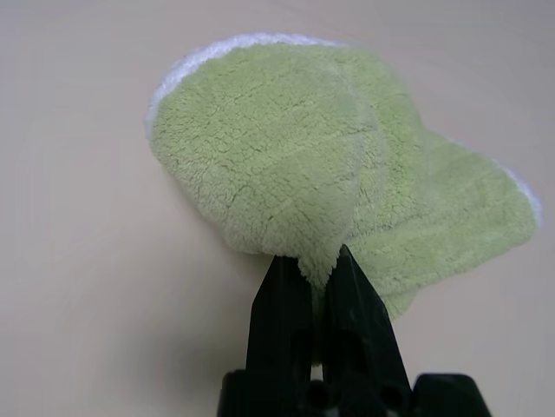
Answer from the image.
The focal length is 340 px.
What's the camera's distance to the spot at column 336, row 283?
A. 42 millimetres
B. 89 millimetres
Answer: B.
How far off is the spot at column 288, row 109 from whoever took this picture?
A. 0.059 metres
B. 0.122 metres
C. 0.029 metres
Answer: B.
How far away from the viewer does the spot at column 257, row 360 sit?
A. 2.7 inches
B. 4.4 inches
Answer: A.
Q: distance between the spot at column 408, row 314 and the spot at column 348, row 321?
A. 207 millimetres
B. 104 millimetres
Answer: B.
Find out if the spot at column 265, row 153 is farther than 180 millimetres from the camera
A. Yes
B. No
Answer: B.
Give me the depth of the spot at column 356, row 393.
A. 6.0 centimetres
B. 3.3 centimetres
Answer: A.
